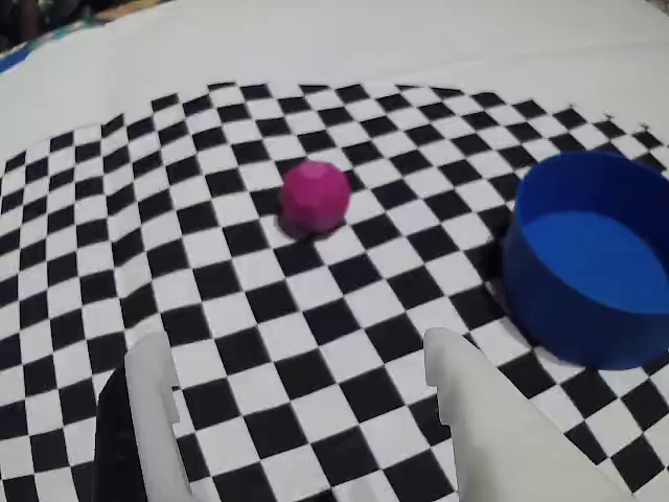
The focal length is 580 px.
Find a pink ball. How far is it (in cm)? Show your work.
Location: (317, 190)
Endpoints: (306, 229), (324, 162)
Span in the image = sqrt((324 - 306)^2 + (229 - 162)^2) = 69 px
Physical span: about 3.2 cm
Distance from the camera = focal length * physical span / span in the image = 580 * 3.2 / 69 = 26.9 cm
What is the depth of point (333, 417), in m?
0.210
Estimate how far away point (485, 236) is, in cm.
27.7
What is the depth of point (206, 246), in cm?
26.6
